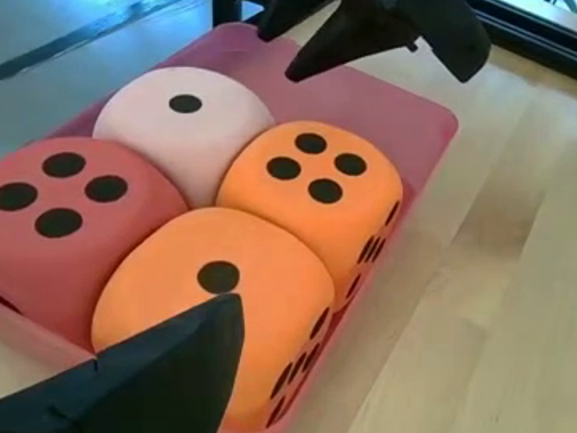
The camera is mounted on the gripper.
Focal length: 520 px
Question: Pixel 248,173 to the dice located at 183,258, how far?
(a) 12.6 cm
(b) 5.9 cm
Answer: b

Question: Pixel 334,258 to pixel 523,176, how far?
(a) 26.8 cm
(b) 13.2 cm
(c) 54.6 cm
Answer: a

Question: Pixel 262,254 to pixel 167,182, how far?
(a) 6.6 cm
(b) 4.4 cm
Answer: a

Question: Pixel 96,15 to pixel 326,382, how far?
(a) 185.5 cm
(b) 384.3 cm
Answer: a

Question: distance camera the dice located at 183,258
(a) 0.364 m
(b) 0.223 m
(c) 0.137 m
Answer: b

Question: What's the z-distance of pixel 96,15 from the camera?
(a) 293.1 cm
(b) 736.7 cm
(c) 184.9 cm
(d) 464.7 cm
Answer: c

